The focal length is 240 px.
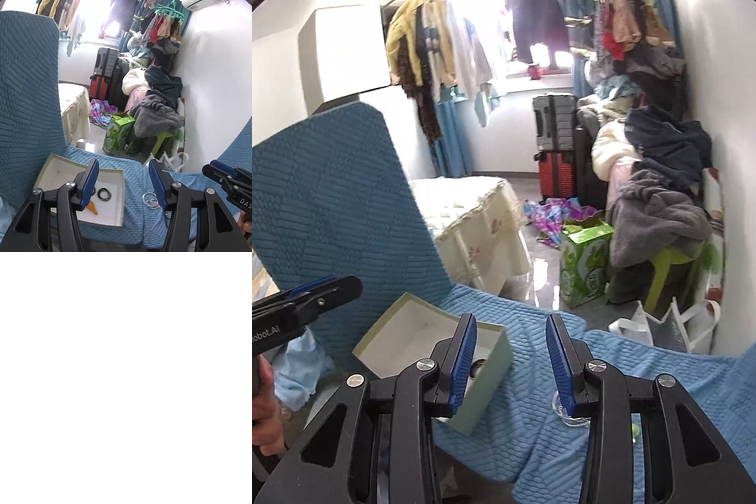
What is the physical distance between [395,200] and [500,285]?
24.37 inches

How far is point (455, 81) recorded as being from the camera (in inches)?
48.06

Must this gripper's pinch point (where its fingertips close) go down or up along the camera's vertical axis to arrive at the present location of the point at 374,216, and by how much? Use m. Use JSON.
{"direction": "up", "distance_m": 0.111}

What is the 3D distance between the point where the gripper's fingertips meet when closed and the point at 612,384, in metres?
0.07

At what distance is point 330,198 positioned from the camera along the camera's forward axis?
13.10 inches

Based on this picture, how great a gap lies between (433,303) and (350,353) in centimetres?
25.0

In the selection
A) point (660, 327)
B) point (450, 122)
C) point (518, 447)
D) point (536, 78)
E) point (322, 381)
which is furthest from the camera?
point (450, 122)

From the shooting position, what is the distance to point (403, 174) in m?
0.46

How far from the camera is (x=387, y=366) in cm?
42.7

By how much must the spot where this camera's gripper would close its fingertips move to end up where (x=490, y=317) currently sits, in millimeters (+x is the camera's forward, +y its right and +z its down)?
(395, -34, 108)

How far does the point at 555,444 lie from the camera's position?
0.28 meters

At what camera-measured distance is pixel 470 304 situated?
0.57 meters

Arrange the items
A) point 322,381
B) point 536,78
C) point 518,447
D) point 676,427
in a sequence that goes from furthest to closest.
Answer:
point 536,78 > point 322,381 > point 518,447 > point 676,427

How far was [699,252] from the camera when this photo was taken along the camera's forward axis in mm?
549

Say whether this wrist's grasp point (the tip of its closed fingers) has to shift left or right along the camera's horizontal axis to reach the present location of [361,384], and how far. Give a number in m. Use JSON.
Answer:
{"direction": "left", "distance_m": 0.052}

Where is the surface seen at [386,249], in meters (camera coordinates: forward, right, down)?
(0.450, -0.242, -0.005)

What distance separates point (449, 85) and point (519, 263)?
3.977 feet

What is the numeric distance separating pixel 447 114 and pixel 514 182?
103.2cm

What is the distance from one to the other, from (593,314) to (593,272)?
0.630ft

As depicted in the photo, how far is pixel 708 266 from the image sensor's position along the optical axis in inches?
22.76

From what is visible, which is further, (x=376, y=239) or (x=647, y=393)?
(x=376, y=239)

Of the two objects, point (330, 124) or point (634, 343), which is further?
point (634, 343)

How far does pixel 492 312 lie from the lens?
537 millimetres

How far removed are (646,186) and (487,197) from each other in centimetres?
53.4

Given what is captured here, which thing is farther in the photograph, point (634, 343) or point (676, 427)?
point (634, 343)

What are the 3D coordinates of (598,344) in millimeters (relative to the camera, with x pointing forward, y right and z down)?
(418, 186, 179)

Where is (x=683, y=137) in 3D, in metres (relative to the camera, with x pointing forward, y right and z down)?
(0.668, 0.713, -0.469)
